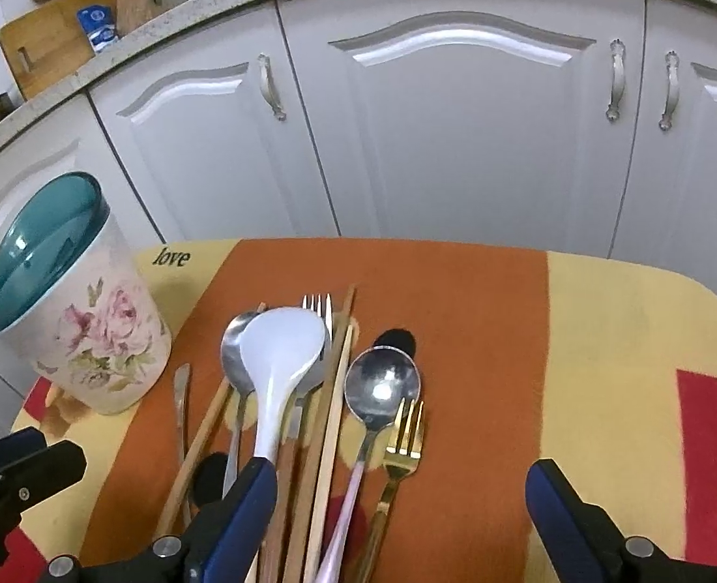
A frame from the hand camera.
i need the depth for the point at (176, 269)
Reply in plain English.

35.8 cm, roughly.

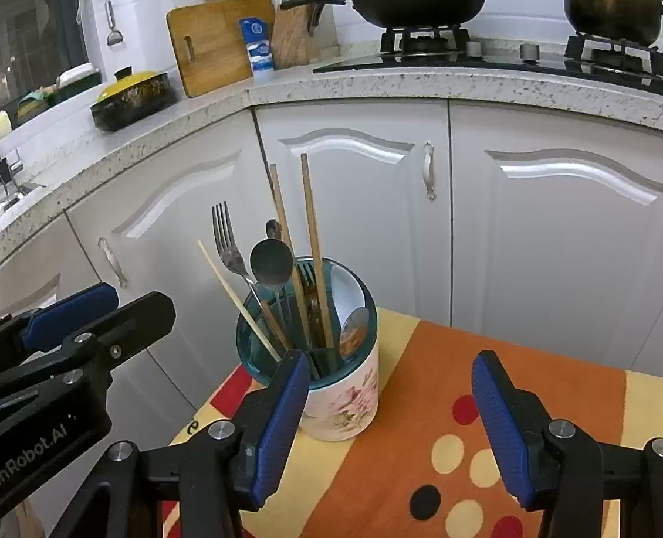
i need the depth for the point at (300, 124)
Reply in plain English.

70.7 cm, roughly.

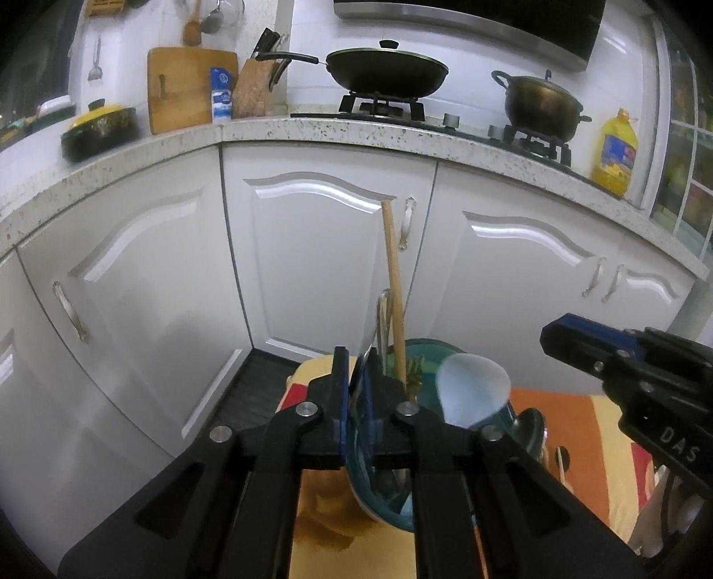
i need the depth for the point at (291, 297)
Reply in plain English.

70.0 cm, roughly.

